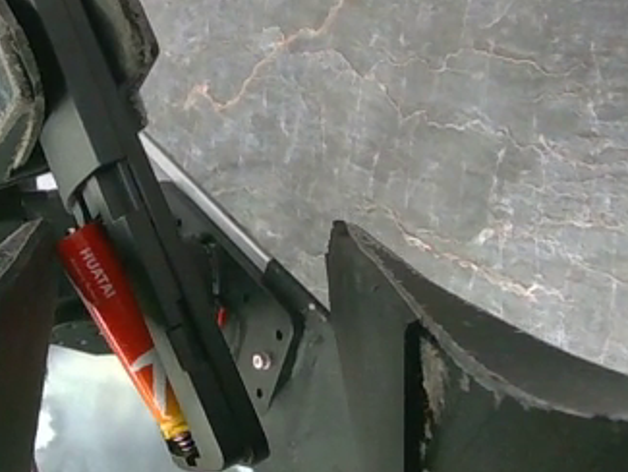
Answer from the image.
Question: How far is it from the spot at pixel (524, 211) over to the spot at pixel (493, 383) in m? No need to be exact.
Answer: roughly 0.26 meters

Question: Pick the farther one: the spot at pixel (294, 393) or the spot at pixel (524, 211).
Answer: the spot at pixel (294, 393)

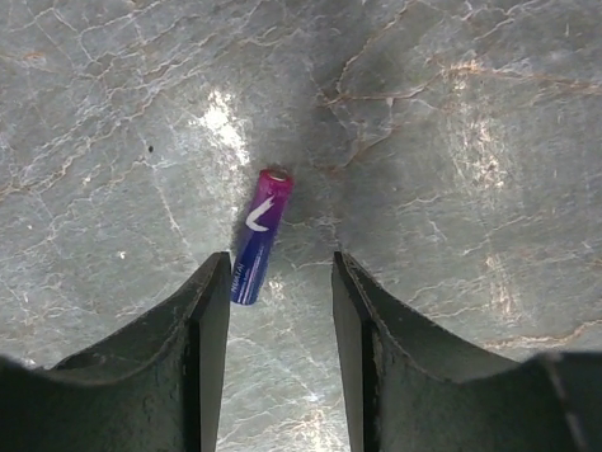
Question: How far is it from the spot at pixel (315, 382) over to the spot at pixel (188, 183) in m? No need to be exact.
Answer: roughly 0.08 meters

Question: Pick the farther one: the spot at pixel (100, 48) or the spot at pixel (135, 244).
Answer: the spot at pixel (135, 244)

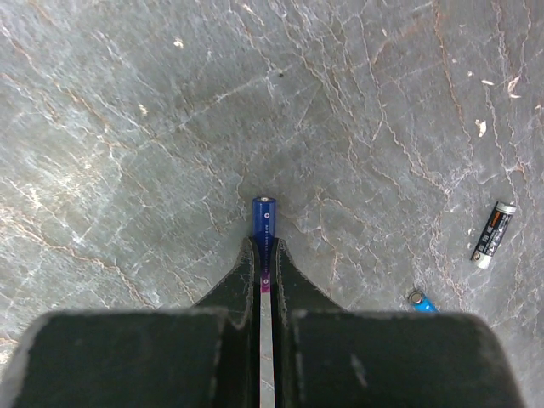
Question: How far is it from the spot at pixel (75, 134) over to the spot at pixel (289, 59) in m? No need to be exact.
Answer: roughly 0.08 meters

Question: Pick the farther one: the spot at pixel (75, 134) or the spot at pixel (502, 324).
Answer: the spot at pixel (502, 324)

